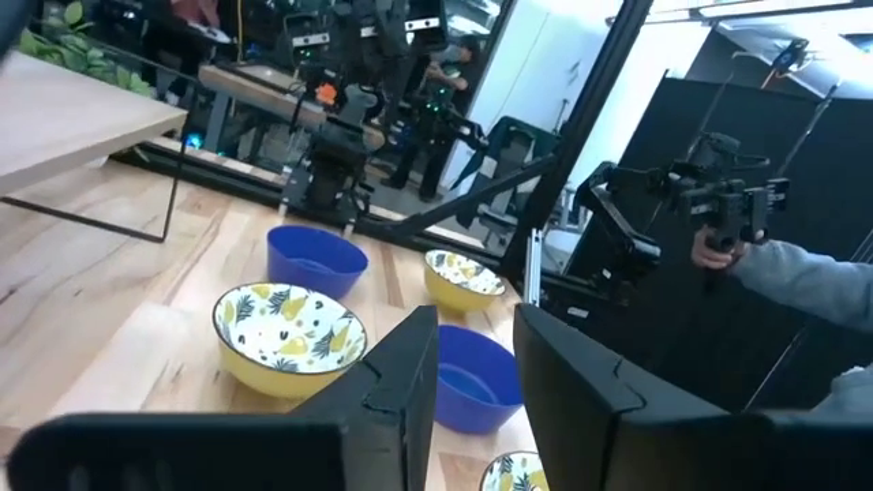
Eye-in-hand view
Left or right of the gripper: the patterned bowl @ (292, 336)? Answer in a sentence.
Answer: With respect to the fingers, the patterned bowl @ (292, 336) is located on the left.
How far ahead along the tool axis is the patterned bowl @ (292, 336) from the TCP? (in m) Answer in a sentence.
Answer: Ignoring sideways offset, the patterned bowl @ (292, 336) is ahead of the fingertips along the gripper's axis by 0.260 metres.
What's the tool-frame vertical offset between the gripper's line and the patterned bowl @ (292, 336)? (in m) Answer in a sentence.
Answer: Measured in the wrist cam image, the patterned bowl @ (292, 336)'s vertical distance from the end effector's aim line is 0.159 metres down.
